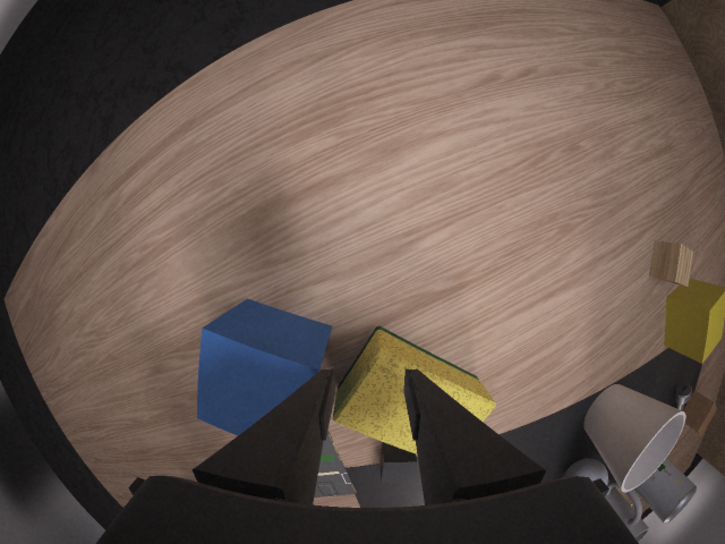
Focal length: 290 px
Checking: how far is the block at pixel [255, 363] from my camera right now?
5.0 inches
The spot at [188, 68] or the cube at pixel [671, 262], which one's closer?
the cube at pixel [671, 262]
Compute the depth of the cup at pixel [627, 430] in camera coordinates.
5.5 inches
